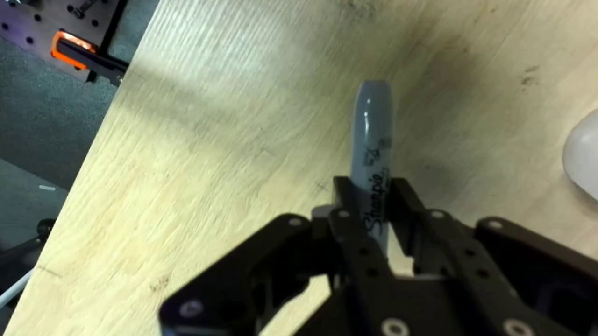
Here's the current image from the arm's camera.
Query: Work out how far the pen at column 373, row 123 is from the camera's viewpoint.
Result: 6.0 in
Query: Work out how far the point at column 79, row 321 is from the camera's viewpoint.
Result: 15.1 in
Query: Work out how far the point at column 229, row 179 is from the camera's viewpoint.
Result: 12.8 in
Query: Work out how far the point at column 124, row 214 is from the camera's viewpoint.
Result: 13.3 in
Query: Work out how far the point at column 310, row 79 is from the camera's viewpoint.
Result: 11.6 in
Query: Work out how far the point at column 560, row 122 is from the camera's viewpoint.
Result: 12.2 in
